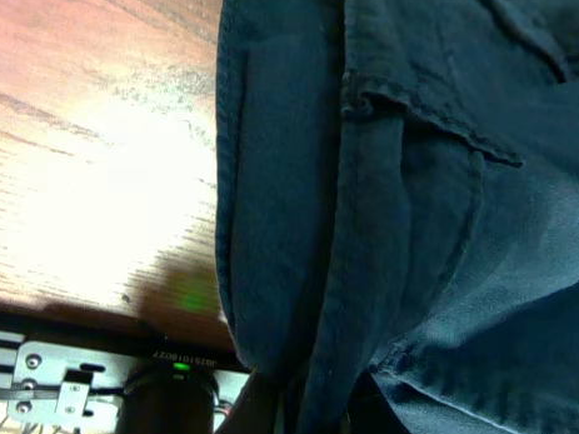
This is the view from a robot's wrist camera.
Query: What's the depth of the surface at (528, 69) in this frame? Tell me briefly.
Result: Roughly 25.9 centimetres.
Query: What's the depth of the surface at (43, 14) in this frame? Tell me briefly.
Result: Roughly 22.2 centimetres.
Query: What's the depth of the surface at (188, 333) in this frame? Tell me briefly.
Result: Roughly 31.3 centimetres.
